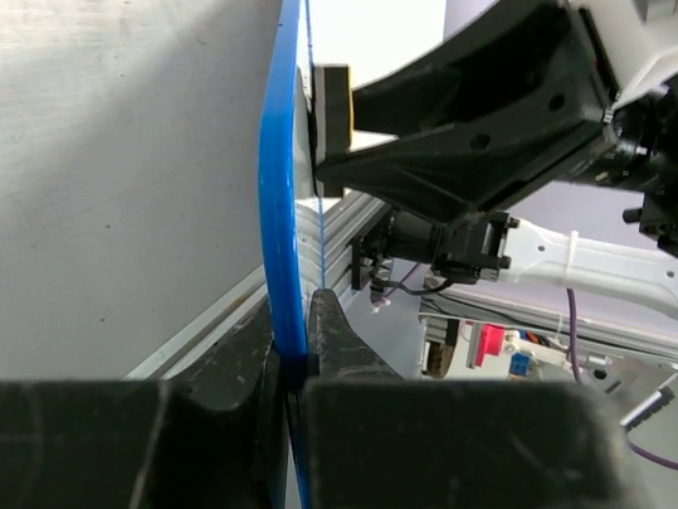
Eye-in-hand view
- If you measured straight from point (x=235, y=490) to point (x=360, y=159) with a ruler, what would you get in cm?
- Looks like 18.8 centimetres.
- Point (x=227, y=320) or point (x=484, y=132), farther from camera?
- The more distant is point (x=227, y=320).
- How much further away from here is point (x=271, y=262) than point (x=235, y=490) in cm?
- 2.0 centimetres, approximately.
- Estimate the distance between the camera and point (x=615, y=54). Use cm.
- Close to 20.1 centimetres.
- Between point (x=360, y=159) and point (x=238, y=245), which is nearer the lens?
- Pretty sure it's point (x=360, y=159).
